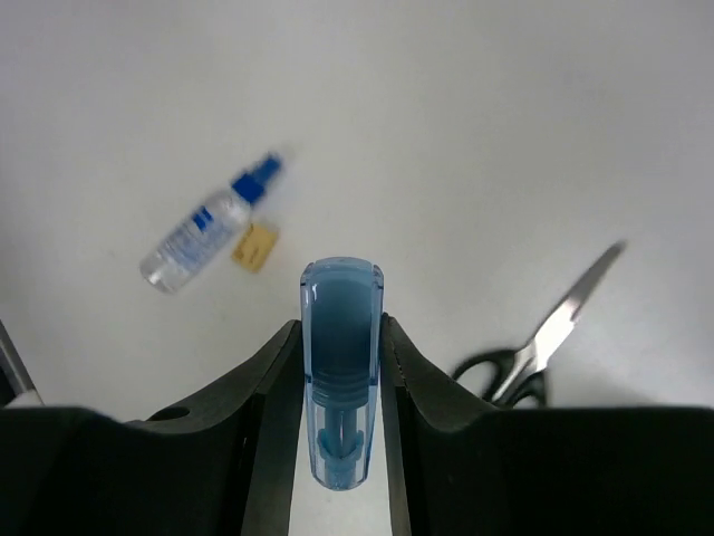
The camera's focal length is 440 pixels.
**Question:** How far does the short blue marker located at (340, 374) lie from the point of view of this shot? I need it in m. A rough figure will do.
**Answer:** Close to 0.14 m.

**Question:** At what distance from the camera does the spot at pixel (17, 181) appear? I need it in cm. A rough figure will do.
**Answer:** I'd estimate 38 cm.

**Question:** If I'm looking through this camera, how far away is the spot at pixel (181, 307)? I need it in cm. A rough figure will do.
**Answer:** 34 cm or so.

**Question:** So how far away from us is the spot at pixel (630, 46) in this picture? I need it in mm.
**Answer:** Close to 295 mm.

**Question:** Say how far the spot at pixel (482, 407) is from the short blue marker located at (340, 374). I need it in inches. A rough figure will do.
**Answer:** My estimate is 3 in.

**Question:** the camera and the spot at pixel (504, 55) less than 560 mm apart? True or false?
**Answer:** true

